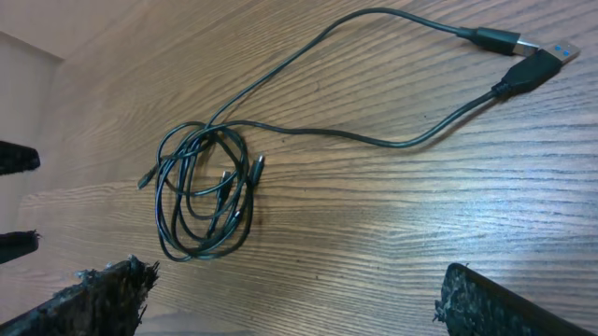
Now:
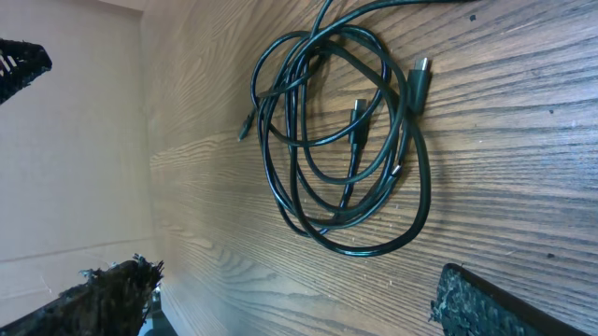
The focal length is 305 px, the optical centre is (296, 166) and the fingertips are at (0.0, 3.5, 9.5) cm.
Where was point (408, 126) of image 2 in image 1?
[248, 190]
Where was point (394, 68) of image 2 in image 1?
[245, 157]
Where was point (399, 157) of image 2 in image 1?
[240, 207]
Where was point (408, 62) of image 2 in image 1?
[255, 155]
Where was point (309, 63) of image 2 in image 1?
[201, 144]
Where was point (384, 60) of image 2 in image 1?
[243, 152]
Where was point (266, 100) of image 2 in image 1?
[167, 161]
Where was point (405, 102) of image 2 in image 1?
[248, 177]
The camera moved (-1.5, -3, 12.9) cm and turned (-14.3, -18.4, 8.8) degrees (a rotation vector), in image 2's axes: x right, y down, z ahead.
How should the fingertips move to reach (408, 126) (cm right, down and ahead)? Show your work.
Match in image 1: (248, 190)
Lens distortion: small
With the camera's turn undone = (248, 190) rotated by (14.3, 18.4, -8.8) degrees = (345, 112)
Shift in x = 345 − 408 = -63 px
Pixels from centre = 345 − 296 = 49 px
Depth = (focal length × move right − pixels from centre × move ahead) ÷ shift = (305 × (-1.5) − 49 × 12.9) ÷ (-63) = (-457.5 − 632.1) ÷ (-63) = -1089.6 ÷ (-63) = 17.3 cm
Right of the camera = (x − centre x) × depth ÷ focal length = (408 − 296) × 17.3 ÷ 305 = 6.4 cm
Down from the camera = (y − centre y) × depth ÷ focal length = (126 − 166) × 17.3 ÷ 305 = -2.3 cm
Offset = (right, down, depth) − fingertips = (6.4, -2.3, 17.3) − (0.0, 3.5, 9.5) = (6.4, -5.8, 7.8) cm
Would the fingertips close on that exact spot? no
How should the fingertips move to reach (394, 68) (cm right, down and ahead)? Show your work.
Match in image 1: (245, 157)
Lens distortion: small
With the camera's turn undone = (245, 157) rotated by (14.3, 18.4, -8.8) degrees = (337, 79)
Shift in x = 337 − 394 = -57 px
Pixels from centre = 337 − 296 = 41 px
Depth = (focal length × move right − pixels from centre × move ahead) ÷ shift = (305 × (-1.5) − 41 × 12.9) ÷ (-57) = (-457.5 − 528.9) ÷ (-57) = -986.4 ÷ (-57) = 17.3 cm
Right of the camera = (x − centre x) × depth ÷ focal length = (394 − 296) × 17.3 ÷ 305 = 5.6 cm
Down from the camera = (y − centre y) × depth ÷ focal length = (68 − 166) × 17.3 ÷ 305 = -5.6 cm
Offset = (right, down, depth) − fingertips = (5.6, -5.6, 17.3) − (0.0, 3.5, 9.5) = (5.6, -9.1, 7.8) cm
Would the fingertips close on that exact spot? no
